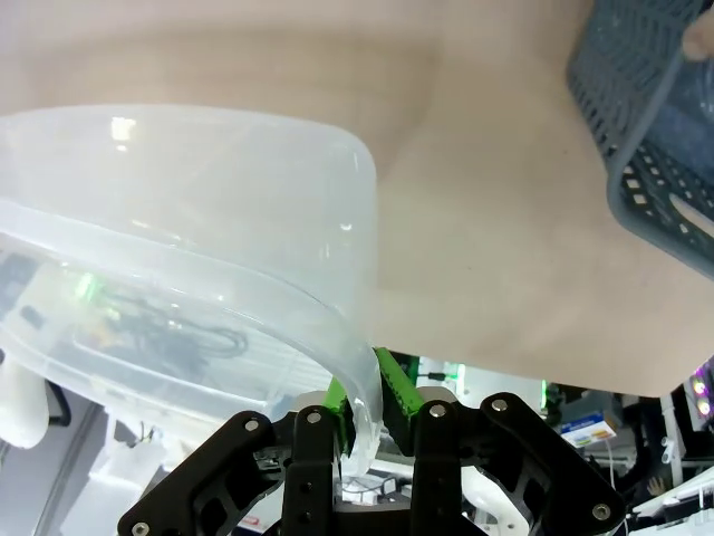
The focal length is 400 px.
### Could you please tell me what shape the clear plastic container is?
It is roughly rectangular with rounded corners.

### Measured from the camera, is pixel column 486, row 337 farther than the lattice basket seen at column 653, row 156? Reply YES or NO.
YES.

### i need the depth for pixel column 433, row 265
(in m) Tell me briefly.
About 0.346 m.

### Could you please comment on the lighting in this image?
The scene is brightly lit, with the background at the bottom left looking washed out and shiny glints on the plastic.

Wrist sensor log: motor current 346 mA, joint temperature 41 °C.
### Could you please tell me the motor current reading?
346 mA

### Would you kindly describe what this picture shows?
A black gripper with green fingertips holds the rim of a clear plastic container near a tan surface, with a grey basket at the upper right and a cluttered room in the background.

